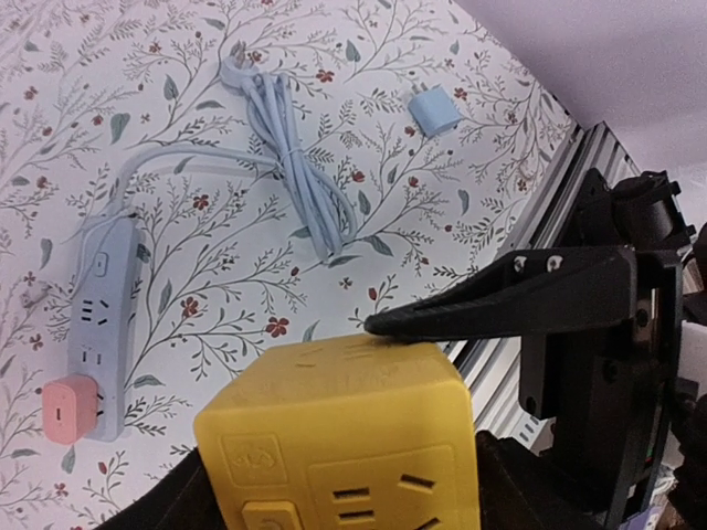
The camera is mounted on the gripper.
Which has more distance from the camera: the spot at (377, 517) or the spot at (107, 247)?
The spot at (107, 247)

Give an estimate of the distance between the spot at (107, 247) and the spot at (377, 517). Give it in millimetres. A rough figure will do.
About 269 mm

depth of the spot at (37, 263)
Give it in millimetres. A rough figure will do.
About 248 mm

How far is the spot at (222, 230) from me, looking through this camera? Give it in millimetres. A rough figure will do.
About 302 mm

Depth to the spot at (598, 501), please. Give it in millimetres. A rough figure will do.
About 91 mm

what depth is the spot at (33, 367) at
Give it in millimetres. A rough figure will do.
About 233 mm

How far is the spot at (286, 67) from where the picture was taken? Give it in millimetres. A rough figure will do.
About 345 mm

